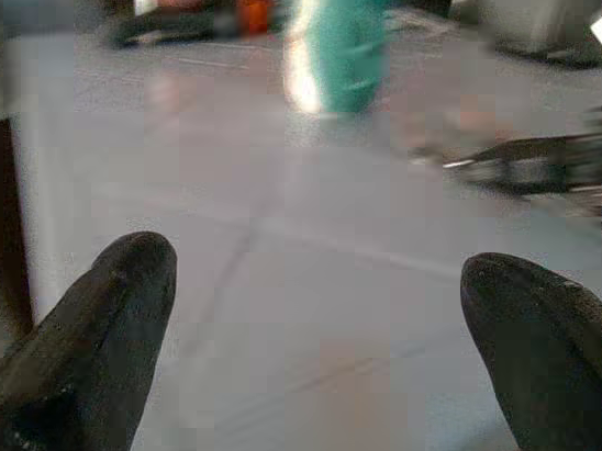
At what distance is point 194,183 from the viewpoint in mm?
258

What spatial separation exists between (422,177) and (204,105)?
0.201 m

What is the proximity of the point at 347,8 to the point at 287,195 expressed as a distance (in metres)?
0.150

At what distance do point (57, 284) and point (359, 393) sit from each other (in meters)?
0.128

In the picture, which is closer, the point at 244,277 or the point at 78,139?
the point at 244,277

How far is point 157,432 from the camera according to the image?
12.5 centimetres

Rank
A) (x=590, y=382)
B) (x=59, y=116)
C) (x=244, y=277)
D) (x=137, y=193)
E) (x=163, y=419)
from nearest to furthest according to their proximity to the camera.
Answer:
(x=590, y=382) → (x=163, y=419) → (x=244, y=277) → (x=137, y=193) → (x=59, y=116)

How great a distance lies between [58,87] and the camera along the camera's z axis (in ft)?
1.353

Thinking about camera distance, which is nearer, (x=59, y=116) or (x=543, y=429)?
(x=543, y=429)

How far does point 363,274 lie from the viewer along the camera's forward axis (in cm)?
19.5

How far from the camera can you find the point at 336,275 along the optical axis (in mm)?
194

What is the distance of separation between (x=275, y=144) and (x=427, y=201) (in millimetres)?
117

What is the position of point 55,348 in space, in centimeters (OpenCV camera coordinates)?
(-3.4, 1.7, 6.0)

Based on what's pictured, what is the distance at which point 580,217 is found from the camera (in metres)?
0.243

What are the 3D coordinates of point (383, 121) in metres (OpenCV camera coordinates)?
(0.068, -0.085, 0.367)

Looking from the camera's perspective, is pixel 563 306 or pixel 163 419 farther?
pixel 163 419

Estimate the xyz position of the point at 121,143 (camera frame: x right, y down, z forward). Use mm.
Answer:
(-124, -57, 304)

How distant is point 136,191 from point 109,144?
0.077 meters

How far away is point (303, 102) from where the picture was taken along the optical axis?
0.361 meters

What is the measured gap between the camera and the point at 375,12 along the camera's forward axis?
1.025ft

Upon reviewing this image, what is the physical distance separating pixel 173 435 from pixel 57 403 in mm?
80

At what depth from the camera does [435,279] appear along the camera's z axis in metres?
0.195

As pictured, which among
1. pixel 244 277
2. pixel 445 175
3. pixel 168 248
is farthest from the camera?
pixel 445 175
